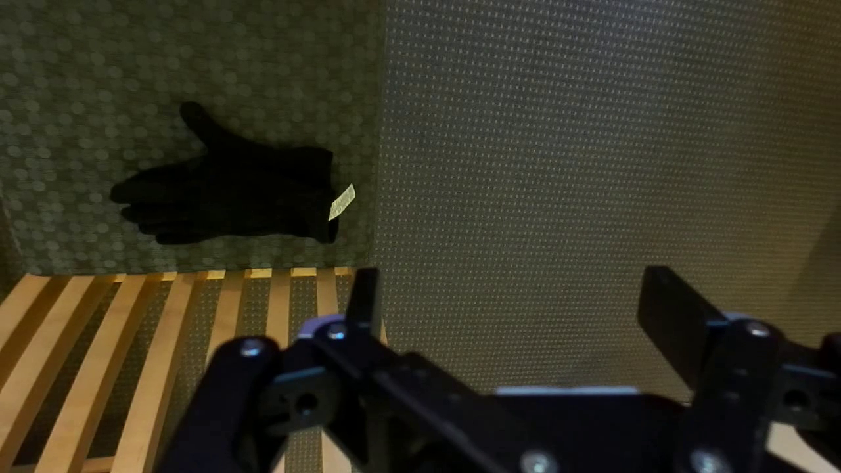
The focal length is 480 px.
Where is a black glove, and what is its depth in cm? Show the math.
Position in the image: (252, 189)
Edges: (137, 173), (329, 172)
Apparent size = √((329 - 137)² + (173 - 172)²) = 192 px
True size ≈ 22.3 cm
Distance from the camera = focal length · true size / apparent size = 480 · 22.3 / 192 = 55.8 cm
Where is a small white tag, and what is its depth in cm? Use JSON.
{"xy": [340, 204], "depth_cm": 62.9}
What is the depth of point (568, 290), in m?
1.74
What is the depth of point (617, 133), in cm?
148.9
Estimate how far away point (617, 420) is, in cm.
8.9
